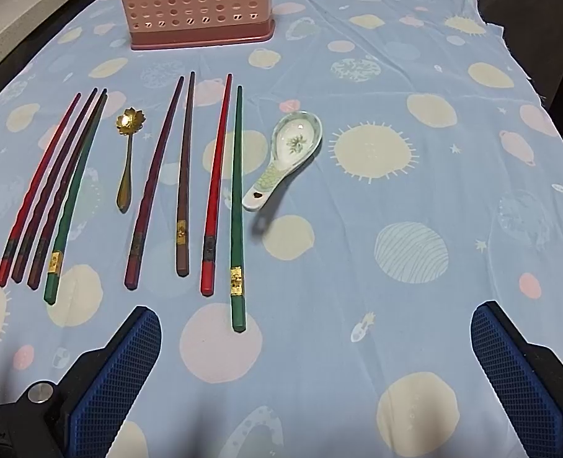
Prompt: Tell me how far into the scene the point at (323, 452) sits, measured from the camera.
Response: 16.9 centimetres.

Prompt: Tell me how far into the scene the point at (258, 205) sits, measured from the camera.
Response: 23.0 centimetres.

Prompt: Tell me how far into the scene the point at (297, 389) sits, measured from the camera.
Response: 19.0 centimetres.

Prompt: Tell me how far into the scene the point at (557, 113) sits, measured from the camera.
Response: 104.6 centimetres.

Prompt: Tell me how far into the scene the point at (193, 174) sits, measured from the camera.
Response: 28.9 centimetres.

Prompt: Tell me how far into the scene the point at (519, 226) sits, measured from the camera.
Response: 24.1 centimetres.

